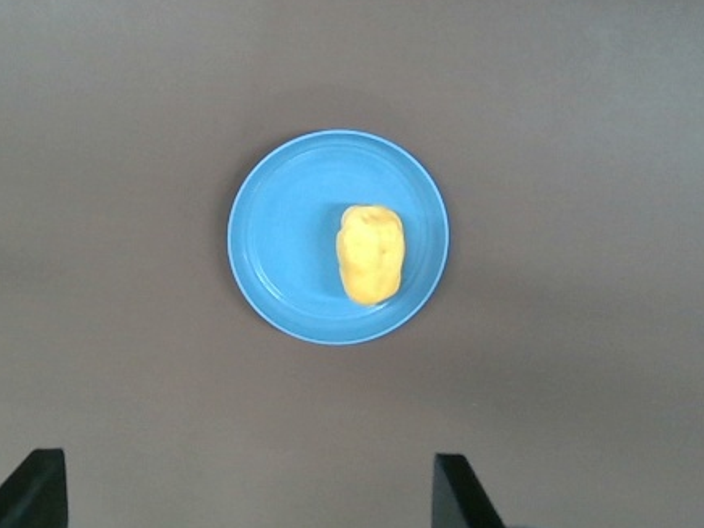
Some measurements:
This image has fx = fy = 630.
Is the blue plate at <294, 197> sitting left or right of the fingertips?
right

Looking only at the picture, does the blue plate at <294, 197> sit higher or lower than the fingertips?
higher

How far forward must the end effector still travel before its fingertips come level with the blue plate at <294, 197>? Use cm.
41

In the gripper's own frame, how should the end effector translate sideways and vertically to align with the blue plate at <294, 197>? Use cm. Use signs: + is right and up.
[1, 5]

